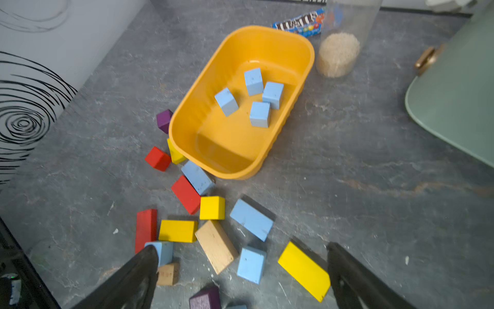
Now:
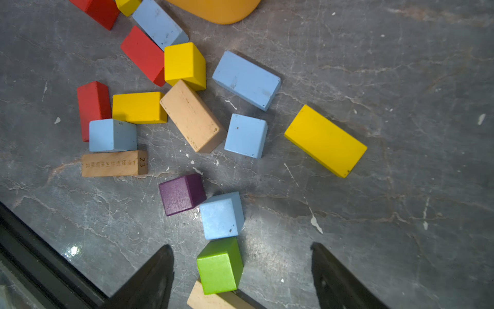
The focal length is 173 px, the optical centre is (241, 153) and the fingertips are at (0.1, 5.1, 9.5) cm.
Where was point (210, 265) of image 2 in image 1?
out of view
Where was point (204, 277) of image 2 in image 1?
out of view
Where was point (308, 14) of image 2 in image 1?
[290, 176]
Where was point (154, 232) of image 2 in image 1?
out of view
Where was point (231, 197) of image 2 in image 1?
out of view
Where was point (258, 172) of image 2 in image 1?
[260, 288]
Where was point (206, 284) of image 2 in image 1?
out of view
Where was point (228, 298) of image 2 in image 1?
out of view
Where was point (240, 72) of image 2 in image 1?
[247, 215]
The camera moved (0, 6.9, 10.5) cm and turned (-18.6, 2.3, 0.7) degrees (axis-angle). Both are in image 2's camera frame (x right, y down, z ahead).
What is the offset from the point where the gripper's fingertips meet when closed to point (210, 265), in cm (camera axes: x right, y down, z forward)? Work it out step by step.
Same point in image 1: out of view, so can't triangulate
Depth by eye ≈ 14.6 cm
Right of the camera ≈ -2.6 cm
Down from the camera ≈ 8.8 cm
Offset = (right, down, depth) - fingertips = (-2.6, 8.8, 14.6) - (0.1, 5.1, 9.5) = (-2.7, 3.7, 5.1) cm
Between the fingers? no
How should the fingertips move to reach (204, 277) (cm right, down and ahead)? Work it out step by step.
Same point in image 1: out of view, so can't triangulate
Depth by eye ≈ 14.7 cm
Right of the camera ≈ -3.2 cm
Down from the camera ≈ 9.9 cm
Offset = (right, down, depth) - fingertips = (-3.2, 9.9, 14.7) - (0.1, 5.1, 9.5) = (-3.3, 4.8, 5.2) cm
Between the fingers? no
